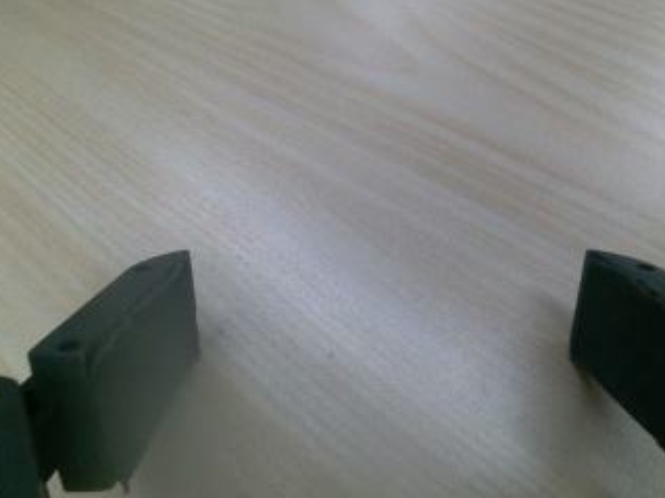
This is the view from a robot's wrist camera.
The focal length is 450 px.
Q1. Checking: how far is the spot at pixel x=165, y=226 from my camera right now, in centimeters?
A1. 11.7 centimeters

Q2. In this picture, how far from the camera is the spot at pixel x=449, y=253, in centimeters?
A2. 11.1 centimeters

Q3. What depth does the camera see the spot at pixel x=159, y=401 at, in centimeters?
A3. 7.5 centimeters

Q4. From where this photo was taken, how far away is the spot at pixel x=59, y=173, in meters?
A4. 0.126 meters

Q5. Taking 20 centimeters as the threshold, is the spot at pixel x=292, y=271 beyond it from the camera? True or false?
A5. false

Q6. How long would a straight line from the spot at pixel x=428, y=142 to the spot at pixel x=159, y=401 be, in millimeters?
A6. 94 millimeters

